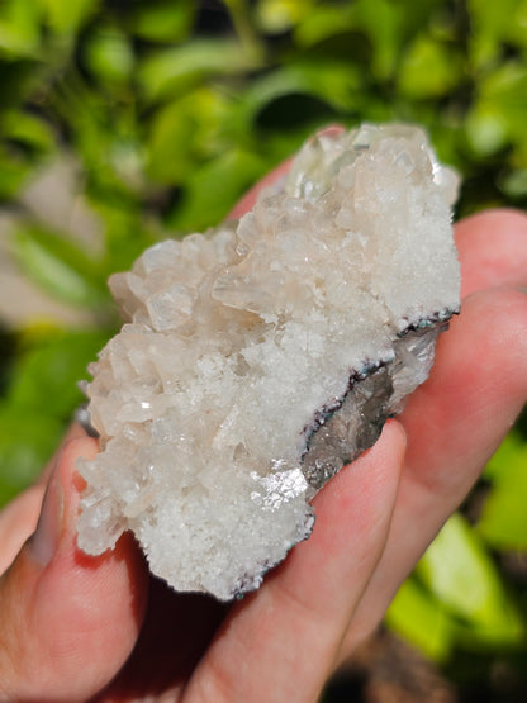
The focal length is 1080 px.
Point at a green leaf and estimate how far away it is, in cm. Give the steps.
Position in the image: (469, 583)
Edges: (438, 535), (507, 642)
Apparent size = √((507 - 438)² + (642 - 535)²) = 127 px
Actual size ≈ 3.5 cm
Distance = focal length × actual size / apparent size = 1080 × 3.5 / 127 = 29.8 cm
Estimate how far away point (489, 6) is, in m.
0.317
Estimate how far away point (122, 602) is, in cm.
23.4
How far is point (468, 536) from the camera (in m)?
0.301
